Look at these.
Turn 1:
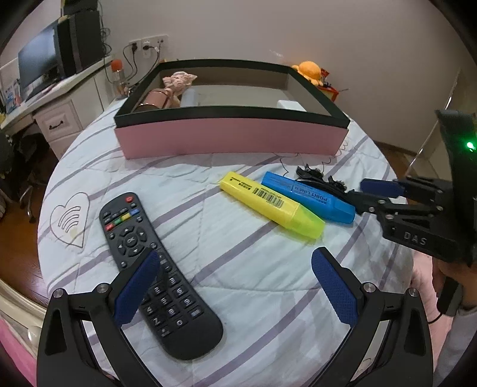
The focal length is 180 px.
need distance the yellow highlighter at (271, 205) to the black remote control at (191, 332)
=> 11.8 centimeters.
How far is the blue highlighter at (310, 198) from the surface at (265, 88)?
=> 28.5 centimeters.
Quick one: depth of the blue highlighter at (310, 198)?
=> 16.4 centimeters.
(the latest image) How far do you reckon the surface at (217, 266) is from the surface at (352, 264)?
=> 12.3 centimeters.
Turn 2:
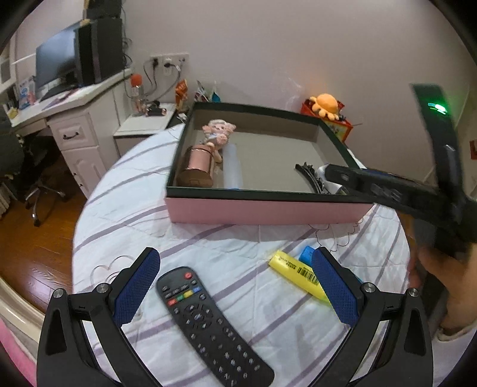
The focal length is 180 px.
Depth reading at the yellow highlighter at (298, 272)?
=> 17.7 centimeters.
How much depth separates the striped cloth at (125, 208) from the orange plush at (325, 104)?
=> 71.3 centimeters.
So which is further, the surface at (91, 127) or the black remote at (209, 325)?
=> The surface at (91, 127).
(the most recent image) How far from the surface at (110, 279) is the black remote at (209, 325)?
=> 11.3 centimeters.
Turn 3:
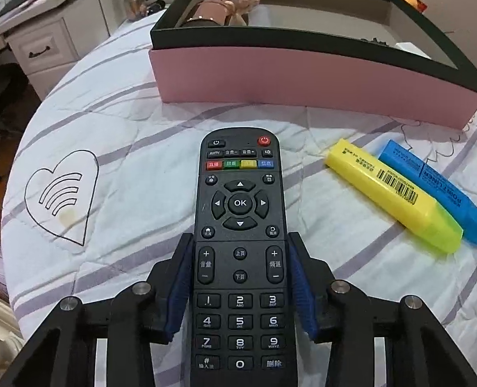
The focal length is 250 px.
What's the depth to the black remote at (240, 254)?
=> 10.8 centimeters.
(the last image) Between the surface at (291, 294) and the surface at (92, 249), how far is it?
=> 10.1 centimeters.
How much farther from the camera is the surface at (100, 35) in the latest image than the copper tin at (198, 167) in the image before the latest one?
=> 52.2 centimeters.
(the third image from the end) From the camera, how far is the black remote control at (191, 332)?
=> 9.1 centimeters.
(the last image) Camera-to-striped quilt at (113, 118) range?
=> 16.3 centimeters.
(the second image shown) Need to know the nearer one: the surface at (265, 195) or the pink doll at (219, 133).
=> The surface at (265, 195).
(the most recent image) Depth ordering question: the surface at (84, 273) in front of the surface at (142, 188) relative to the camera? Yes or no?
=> Yes.
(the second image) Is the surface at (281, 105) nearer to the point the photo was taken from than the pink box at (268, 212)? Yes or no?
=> No.
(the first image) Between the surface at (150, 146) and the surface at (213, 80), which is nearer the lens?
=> The surface at (150, 146).
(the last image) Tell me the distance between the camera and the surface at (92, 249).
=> 11.7 centimeters.
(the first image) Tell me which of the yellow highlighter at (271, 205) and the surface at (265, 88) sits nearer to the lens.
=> The yellow highlighter at (271, 205).
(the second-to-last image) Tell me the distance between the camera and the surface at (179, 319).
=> 13.4 centimeters.
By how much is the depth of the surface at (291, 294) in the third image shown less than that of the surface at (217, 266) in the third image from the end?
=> 3.3 centimeters.
